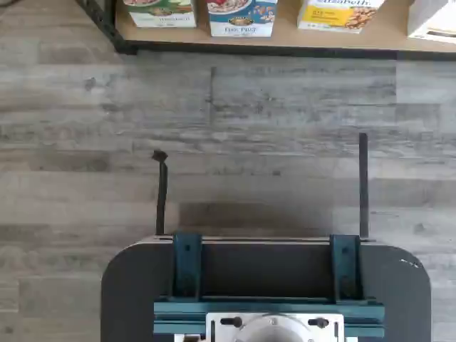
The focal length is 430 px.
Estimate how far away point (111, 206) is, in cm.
99.5
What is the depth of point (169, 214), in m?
0.991
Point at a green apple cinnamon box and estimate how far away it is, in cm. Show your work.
Position in the image: (149, 13)
Edge pixels: (130, 13), (195, 13)
Span in the image = 195 - 130 = 65 px
True span ≈ 12.7 cm
Distance from the camera = focal length * true span / span in the image = 430 * 12.7 / 65 = 84.0 cm
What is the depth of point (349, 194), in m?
0.980
